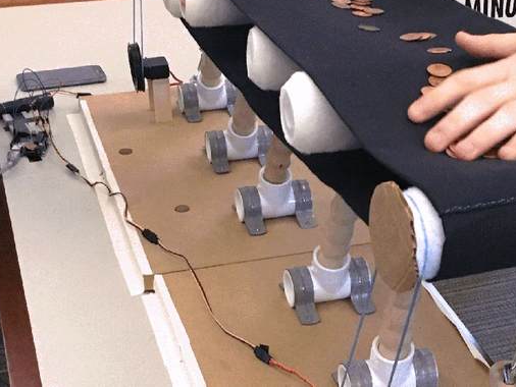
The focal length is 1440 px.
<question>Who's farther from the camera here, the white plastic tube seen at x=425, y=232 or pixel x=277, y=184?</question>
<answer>pixel x=277, y=184</answer>
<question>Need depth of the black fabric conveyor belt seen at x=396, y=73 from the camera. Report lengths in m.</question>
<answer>1.33</answer>
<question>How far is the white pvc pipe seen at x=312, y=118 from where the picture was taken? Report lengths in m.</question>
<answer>1.29</answer>
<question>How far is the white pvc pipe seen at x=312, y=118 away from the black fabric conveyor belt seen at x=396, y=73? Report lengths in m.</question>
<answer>0.09</answer>
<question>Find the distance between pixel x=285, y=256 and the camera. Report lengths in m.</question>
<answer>1.69</answer>
